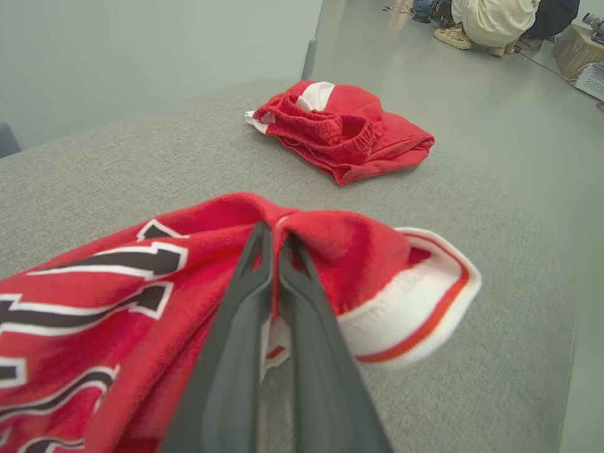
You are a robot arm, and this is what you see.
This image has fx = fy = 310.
Q1. The surface at (x=23, y=237) is how far from the camera?
A1. Roughly 17.8 centimetres

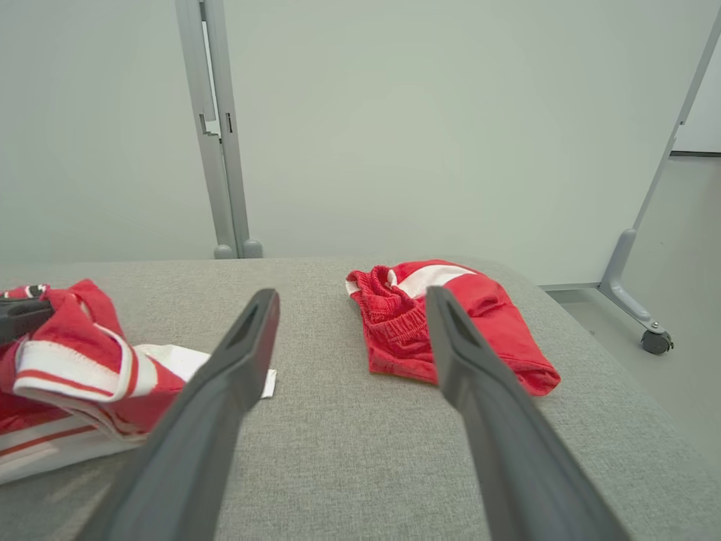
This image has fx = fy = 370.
Q2. The surface at (x=311, y=218) is how far from the camera?
A2. Roughly 77.9 centimetres

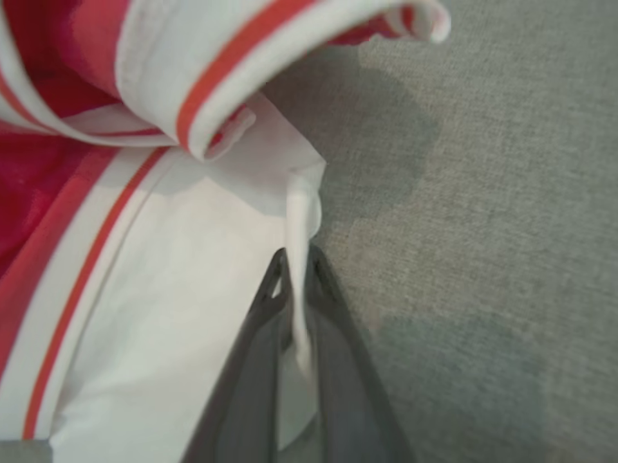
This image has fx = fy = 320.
Q3. The surface at (x=462, y=88) is how far from the camera?
A3. Roughly 10.4 centimetres

